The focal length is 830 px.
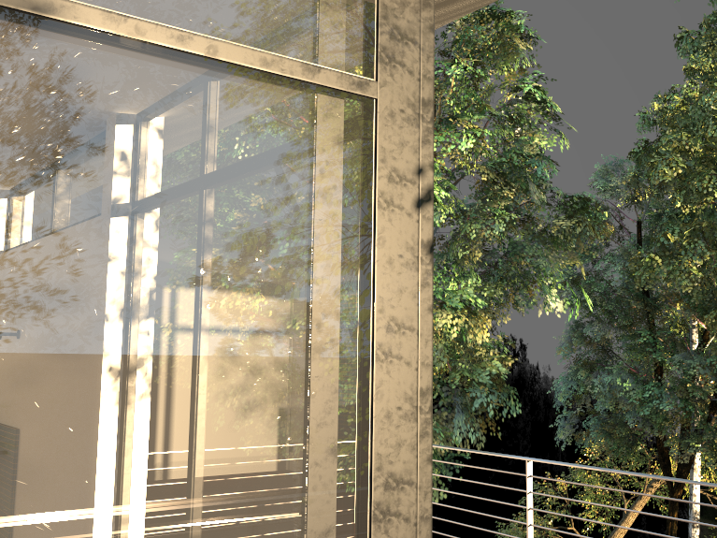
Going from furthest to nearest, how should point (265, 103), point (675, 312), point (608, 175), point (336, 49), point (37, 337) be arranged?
point (675, 312) → point (608, 175) → point (336, 49) → point (265, 103) → point (37, 337)

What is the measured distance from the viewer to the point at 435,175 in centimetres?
908

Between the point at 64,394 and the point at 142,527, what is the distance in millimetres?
332

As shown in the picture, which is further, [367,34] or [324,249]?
[367,34]

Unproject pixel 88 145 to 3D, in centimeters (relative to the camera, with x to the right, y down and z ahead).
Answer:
(-57, -26, 177)

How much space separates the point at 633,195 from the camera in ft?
49.1

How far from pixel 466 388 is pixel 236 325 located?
7.33 m

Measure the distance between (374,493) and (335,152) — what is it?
0.88 meters

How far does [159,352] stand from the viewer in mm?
1825

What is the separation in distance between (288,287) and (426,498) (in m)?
0.69

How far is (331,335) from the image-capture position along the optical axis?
6.86ft

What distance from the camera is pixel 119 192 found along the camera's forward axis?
1799 millimetres

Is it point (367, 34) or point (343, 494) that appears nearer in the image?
point (343, 494)

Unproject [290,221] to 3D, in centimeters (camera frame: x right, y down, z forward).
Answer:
(-17, -12, 204)

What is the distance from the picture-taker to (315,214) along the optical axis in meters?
2.09

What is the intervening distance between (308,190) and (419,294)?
43 cm

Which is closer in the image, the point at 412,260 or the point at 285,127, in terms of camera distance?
the point at 285,127

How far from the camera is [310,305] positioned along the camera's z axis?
2.06 m

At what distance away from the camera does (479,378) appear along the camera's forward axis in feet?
29.7

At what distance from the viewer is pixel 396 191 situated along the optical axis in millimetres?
2242

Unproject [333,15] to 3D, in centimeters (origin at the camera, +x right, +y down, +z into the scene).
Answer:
(-7, -67, 217)

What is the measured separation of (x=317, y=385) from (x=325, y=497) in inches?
10.7

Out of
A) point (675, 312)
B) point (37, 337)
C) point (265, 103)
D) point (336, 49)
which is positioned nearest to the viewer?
point (37, 337)
